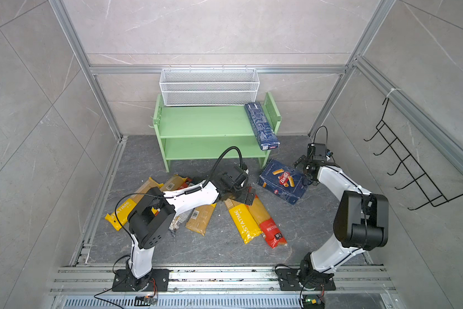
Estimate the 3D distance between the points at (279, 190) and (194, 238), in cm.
43.5
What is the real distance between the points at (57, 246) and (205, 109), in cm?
81.5
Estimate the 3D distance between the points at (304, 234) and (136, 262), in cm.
68.0
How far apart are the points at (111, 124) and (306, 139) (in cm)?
117.5
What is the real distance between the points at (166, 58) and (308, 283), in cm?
103.6
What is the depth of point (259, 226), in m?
0.862
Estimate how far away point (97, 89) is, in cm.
98.9
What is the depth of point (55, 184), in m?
0.759
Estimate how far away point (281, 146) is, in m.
1.174
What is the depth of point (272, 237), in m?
0.818
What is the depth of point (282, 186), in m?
0.942
